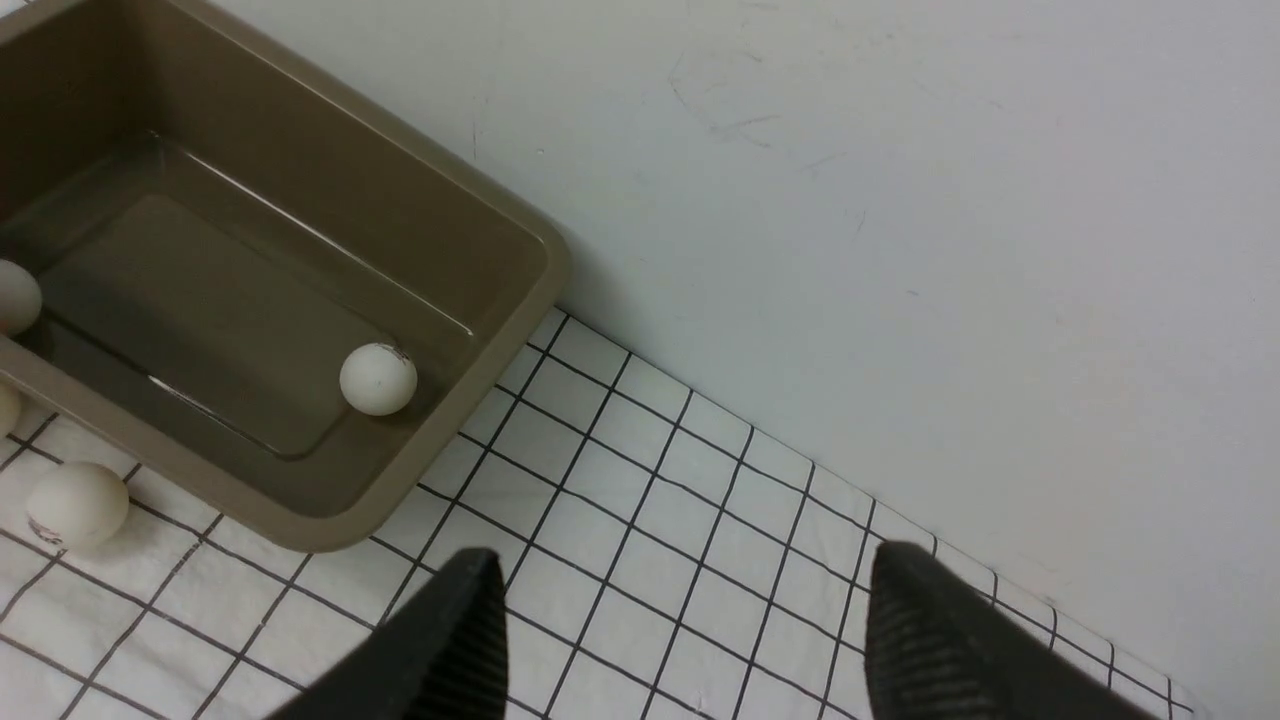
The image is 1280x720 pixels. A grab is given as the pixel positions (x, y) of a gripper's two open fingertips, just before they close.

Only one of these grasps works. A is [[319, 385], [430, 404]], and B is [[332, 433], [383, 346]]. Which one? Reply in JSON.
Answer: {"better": "B", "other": "blocked"}

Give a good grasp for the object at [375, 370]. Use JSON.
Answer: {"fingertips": [[343, 445], [413, 353]]}

